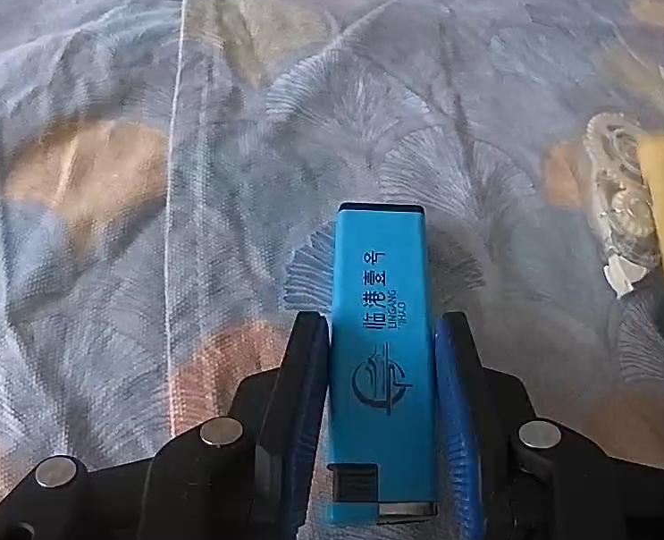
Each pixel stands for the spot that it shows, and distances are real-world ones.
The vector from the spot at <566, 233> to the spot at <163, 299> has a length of 12.4cm.
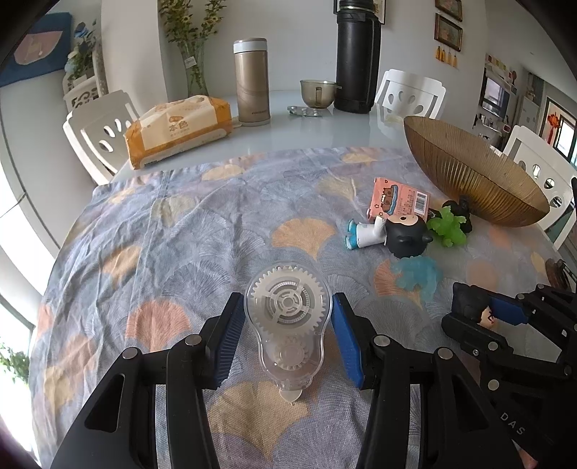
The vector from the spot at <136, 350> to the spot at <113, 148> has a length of 63.0cm.
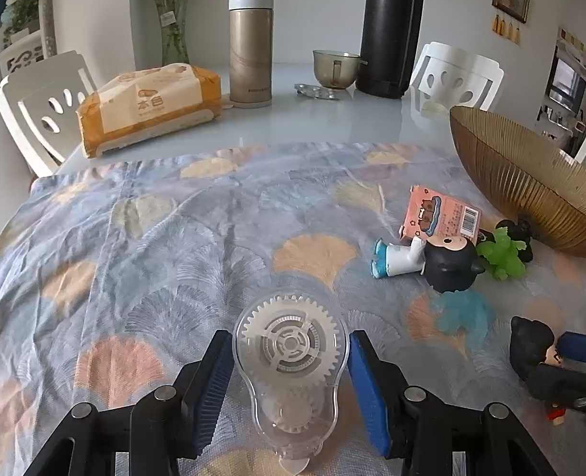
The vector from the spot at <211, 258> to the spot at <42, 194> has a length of 24.6cm.
